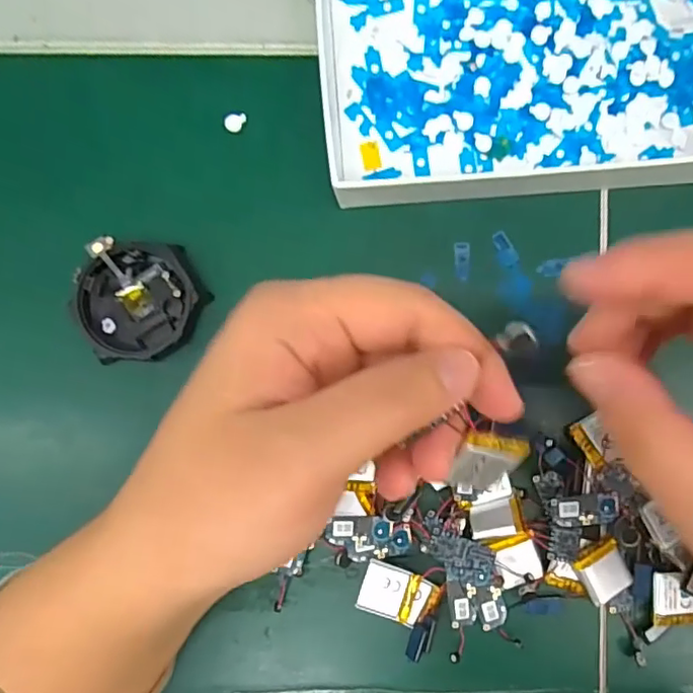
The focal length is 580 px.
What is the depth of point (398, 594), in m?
0.24
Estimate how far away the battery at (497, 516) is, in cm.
24.6
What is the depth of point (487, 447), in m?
0.18
